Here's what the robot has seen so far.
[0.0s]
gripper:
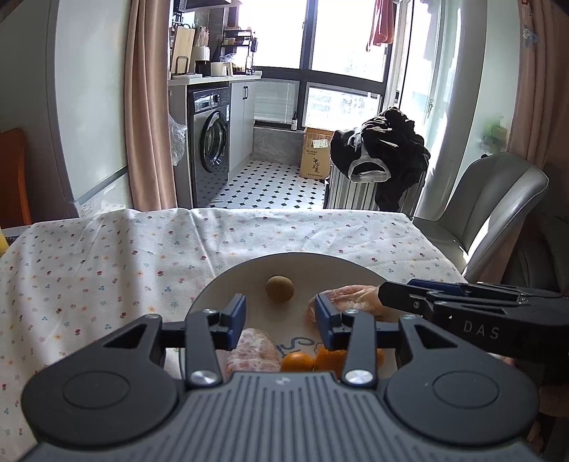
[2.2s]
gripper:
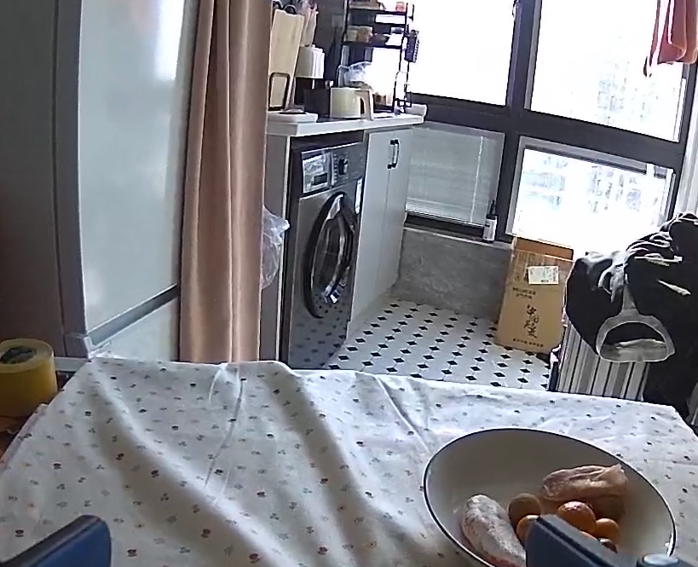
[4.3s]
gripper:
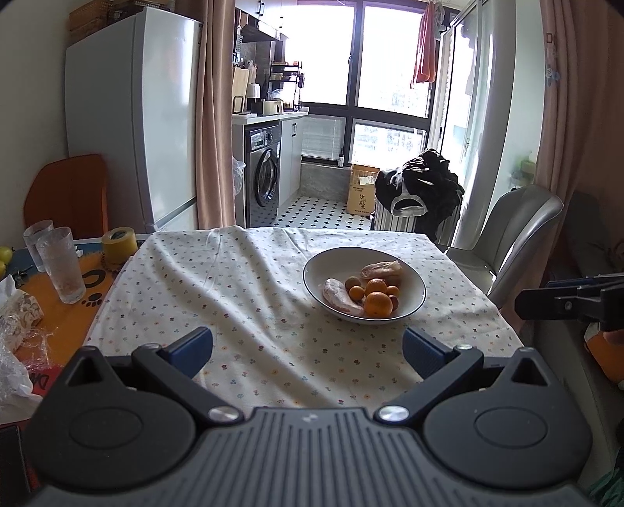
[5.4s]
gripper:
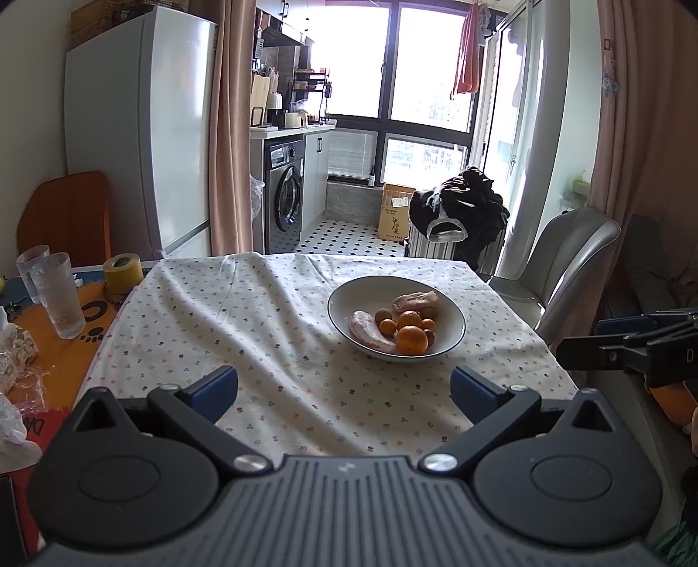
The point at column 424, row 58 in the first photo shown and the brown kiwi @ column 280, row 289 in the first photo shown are 194 centimetres apart.
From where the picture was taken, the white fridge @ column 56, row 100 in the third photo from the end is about 96 centimetres away.
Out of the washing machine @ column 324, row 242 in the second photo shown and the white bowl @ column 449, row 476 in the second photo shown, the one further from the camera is the washing machine.
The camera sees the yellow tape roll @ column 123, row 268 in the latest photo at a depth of 49 centimetres.
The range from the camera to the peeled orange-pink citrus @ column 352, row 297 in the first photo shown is 23 centimetres.
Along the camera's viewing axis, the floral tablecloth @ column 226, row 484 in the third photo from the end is 49 centimetres out.
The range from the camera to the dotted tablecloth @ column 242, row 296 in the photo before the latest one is 46 centimetres.
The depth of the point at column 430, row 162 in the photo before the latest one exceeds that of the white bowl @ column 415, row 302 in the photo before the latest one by 83 centimetres.
